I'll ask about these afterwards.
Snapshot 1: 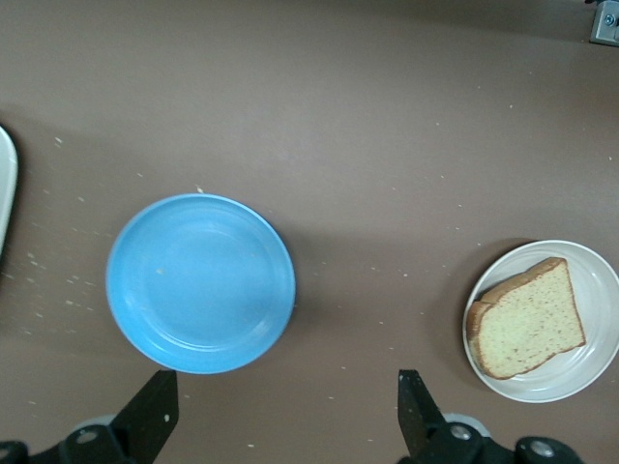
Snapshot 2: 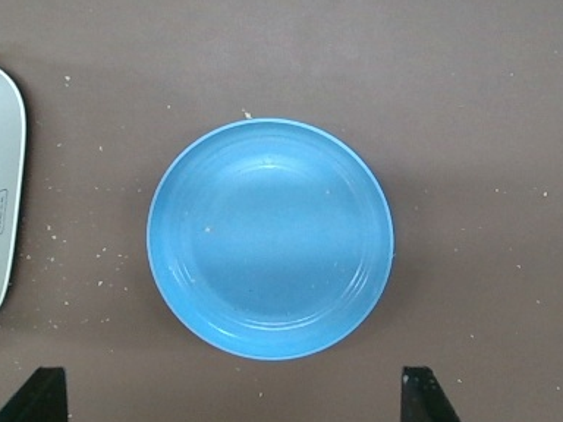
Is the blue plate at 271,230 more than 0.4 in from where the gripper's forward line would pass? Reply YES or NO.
YES
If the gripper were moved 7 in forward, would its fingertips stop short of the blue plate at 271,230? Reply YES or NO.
YES
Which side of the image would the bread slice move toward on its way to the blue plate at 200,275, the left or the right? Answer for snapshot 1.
left
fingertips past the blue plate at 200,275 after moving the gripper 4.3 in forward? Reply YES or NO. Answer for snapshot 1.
NO
